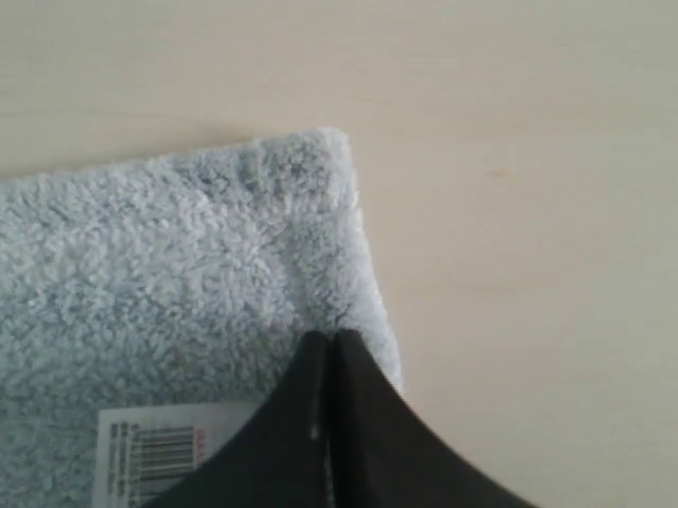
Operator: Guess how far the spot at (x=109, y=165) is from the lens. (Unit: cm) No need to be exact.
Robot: Roughly 13 centimeters
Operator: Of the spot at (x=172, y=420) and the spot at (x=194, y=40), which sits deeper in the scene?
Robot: The spot at (x=194, y=40)
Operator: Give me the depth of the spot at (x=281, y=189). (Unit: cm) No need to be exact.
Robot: Roughly 13 centimeters
